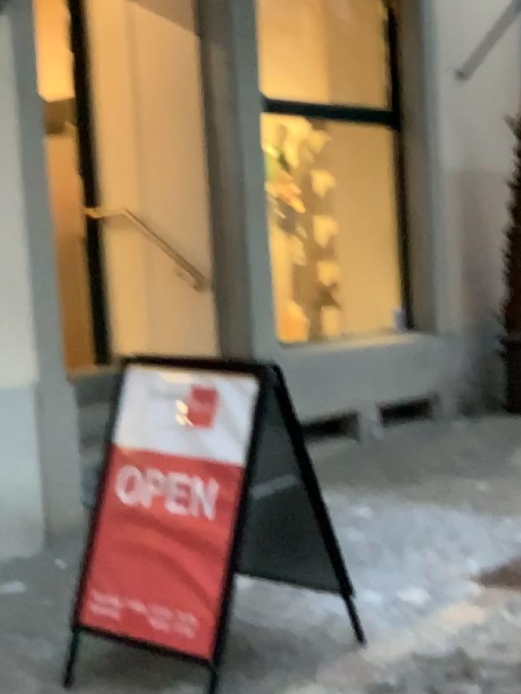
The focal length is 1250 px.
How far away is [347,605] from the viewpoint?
4231 millimetres

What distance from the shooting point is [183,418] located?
3.80m

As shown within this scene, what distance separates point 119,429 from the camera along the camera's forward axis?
396cm

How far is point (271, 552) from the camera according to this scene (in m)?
4.06
